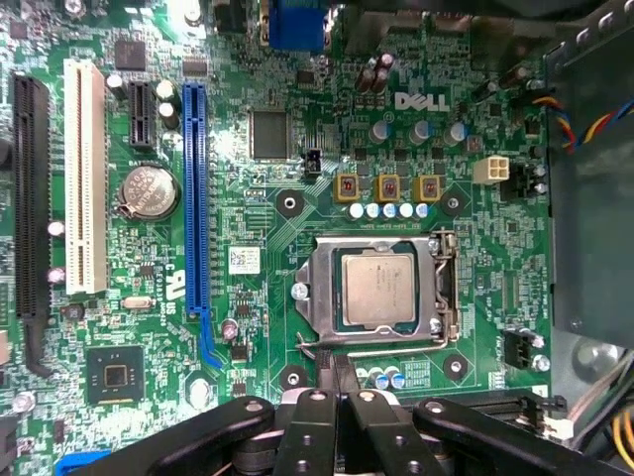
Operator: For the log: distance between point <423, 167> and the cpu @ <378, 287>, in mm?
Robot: Roughly 59 mm.
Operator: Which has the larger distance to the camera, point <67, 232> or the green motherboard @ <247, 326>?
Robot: The green motherboard @ <247, 326>.
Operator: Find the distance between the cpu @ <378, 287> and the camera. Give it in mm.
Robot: Roughly 168 mm.
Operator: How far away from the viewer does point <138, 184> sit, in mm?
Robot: Roughly 154 mm.
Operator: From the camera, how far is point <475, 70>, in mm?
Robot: Roughly 183 mm.
